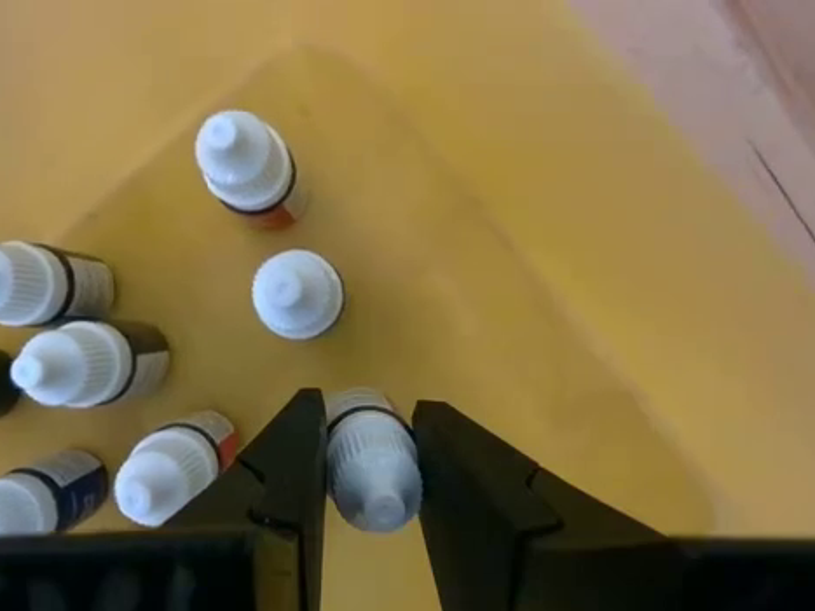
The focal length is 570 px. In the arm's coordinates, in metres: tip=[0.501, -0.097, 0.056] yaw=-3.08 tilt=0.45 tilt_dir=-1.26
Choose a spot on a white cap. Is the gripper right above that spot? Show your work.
White cap: pixel (297, 285)
Where the gripper would land: (376, 418)
Error right in the image ≈ -0.013 m
Error up in the image ≈ 0.023 m
Image right, in the arm's axes = (cos(yaw), sin(yaw)) = (cos(-3.08), sin(-3.08)) = (-0.998, -0.062)
Image up, in the arm's axes = (-sin(yaw), cos(yaw)) = (0.062, -0.998)
Move = error right × image right + error up × image up = -0.013 × (-0.998, -0.062) + 0.023 × (0.062, -0.998) = (0.014, -0.022) m
Target = tip + move = (0.501, -0.097) + (0.014, -0.022) = (0.515, -0.119) m
Distance to move = √(0.014² + (-0.022)²) = 0.026 m
Lined up (within 0.02 m)? 0.026 ≥ 0.02, so no
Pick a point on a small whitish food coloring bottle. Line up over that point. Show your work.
Small whitish food coloring bottle: pixel (182, 456)
Where the gripper would land: (376, 418)
Error right in the image ≈ -0.038 m
Error up in the image ≈ -0.008 m
Image right, in the arm's axes = (cos(yaw), sin(yaw)) = (cos(-3.08), sin(-3.08)) = (-0.998, -0.062)
Image up, in the arm's axes = (-sin(yaw), cos(yaw)) = (0.062, -0.998)
Move = error right × image right + error up × image up = -0.038 × (-0.998, -0.062) + (-0.008) × (0.062, -0.998) = (0.037, 0.010) m
Target = tip + move = (0.501, -0.097) + (0.037, 0.010) = (0.538, -0.087) m
Distance to move = √(0.037² + 0.010²) = 0.038 m
Lined up to begin with (within 0.02 m)? 0.038 ≥ 0.02, so no
